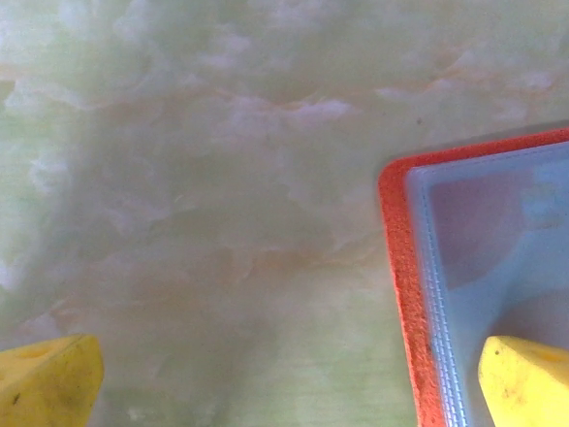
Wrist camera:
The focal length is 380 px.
From this vantage point, how far off is point (375, 416) in mm?
~104 mm

From this vantage point, how far off is point (381, 124) in mm?
~110 mm

Work out how far point (476, 116) is from point (247, 312). I need it in mm.
~86 mm

Depth to point (176, 146), please. I need it in mm.
~113 mm

Tell me the distance from the viewpoint to point (247, 312). I need it in mm.
~108 mm

Depth reading at point (22, 50) in mm?
~118 mm

Need depth of point (54, 270) from the camera. I need it in mm.
~112 mm

